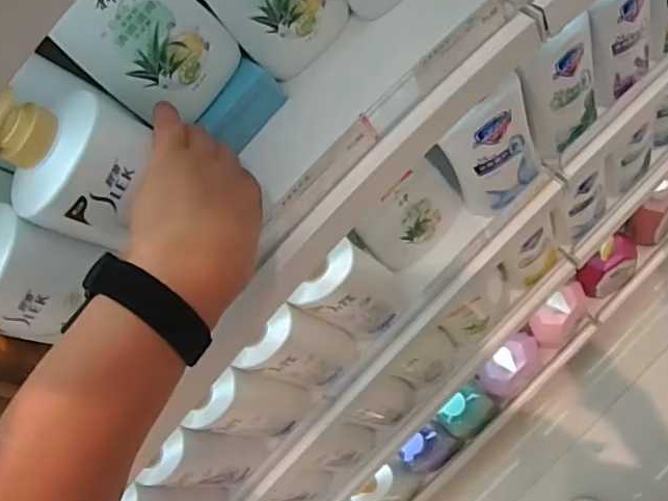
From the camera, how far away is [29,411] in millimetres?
273

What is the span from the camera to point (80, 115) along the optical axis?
346 millimetres

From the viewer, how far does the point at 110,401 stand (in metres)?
0.281

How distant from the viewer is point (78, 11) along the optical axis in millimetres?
362

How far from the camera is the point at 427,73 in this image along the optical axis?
44.9cm

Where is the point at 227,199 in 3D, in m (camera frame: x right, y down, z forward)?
(-0.062, -0.031, 0.368)

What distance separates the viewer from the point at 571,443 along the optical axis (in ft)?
4.062

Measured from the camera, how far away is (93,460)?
0.272m

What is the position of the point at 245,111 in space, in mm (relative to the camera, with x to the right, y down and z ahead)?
(-69, -110, 488)

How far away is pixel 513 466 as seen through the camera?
4.356ft

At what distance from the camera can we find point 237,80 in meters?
0.484

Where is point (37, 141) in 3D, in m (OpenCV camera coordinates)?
(-0.163, -0.068, 0.325)
